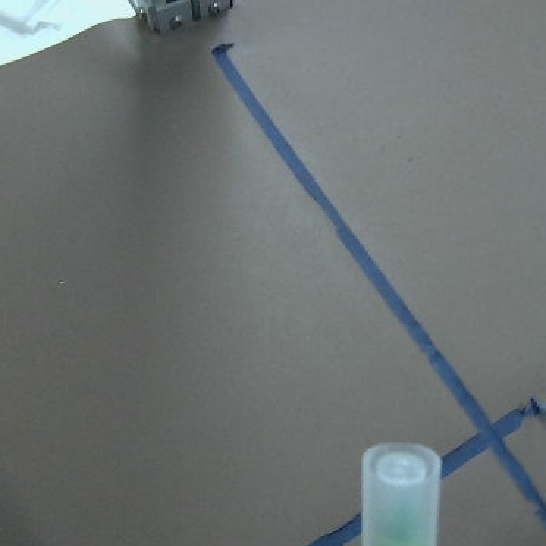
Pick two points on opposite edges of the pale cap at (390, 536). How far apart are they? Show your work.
Real span ~ 1.7 cm
Opposite edges: (361, 536), (438, 536)
Span in the image = 438 - 361 = 77 px
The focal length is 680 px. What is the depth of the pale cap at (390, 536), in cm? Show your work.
Depth = focal length * real span / span in the image = 680 * 1.7 / 77 = 15.0 cm
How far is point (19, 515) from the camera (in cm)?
36.0
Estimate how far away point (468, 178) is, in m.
0.527
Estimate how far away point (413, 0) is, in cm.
63.5
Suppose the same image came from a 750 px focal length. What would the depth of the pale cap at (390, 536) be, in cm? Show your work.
Depth = focal length * real span / span in the image = 750 * 1.7 / 77 = 16.6 cm
